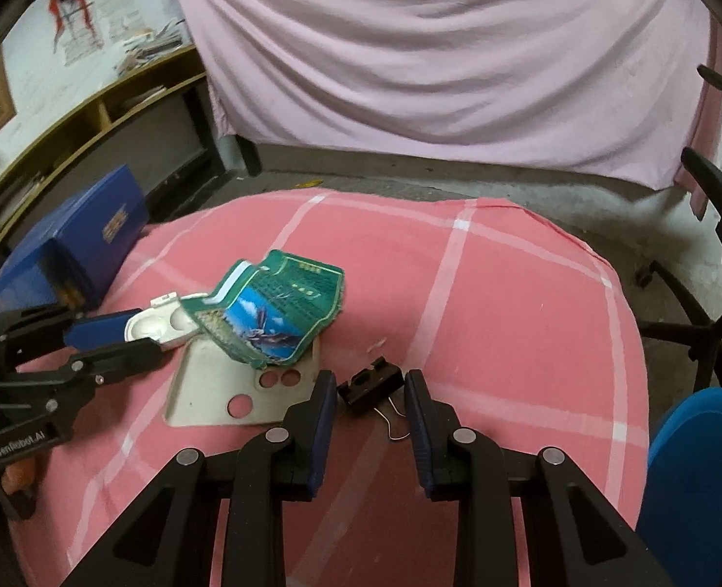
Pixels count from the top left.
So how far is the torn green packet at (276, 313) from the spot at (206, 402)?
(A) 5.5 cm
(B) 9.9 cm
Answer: A
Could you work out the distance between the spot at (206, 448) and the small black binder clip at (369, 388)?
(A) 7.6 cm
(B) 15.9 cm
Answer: A
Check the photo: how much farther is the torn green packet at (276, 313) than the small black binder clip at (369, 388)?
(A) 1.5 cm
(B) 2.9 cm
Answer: B
